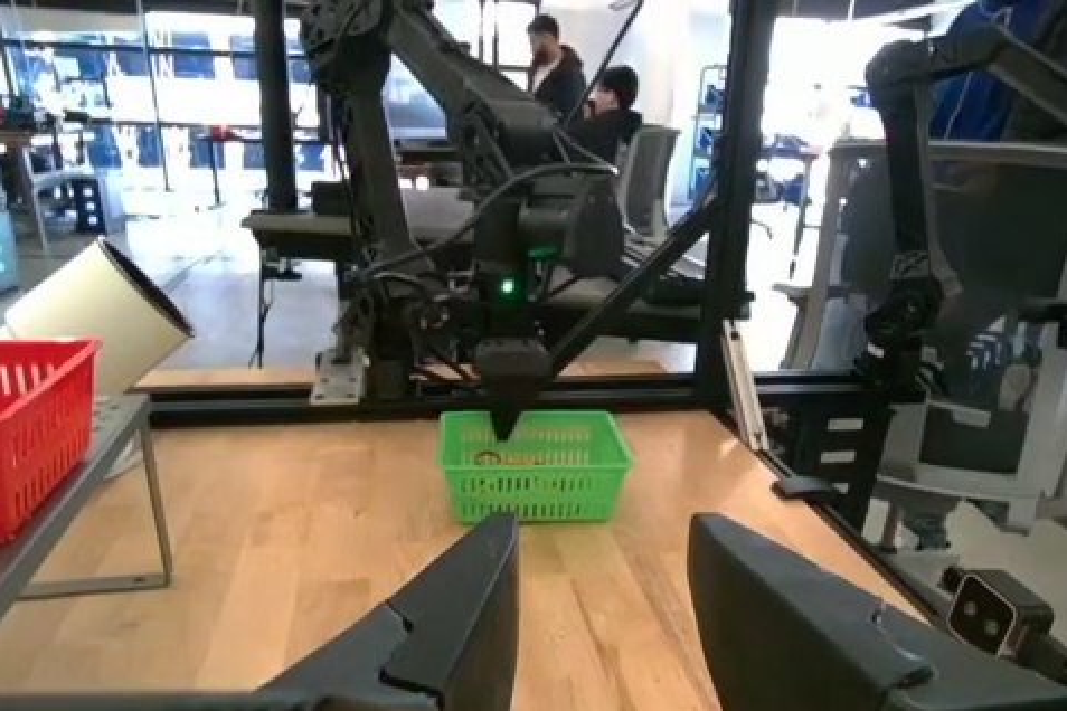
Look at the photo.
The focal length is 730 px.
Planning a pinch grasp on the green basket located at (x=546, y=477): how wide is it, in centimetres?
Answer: It measures about 14.8 cm.
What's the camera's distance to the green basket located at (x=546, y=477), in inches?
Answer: 22.6 in.
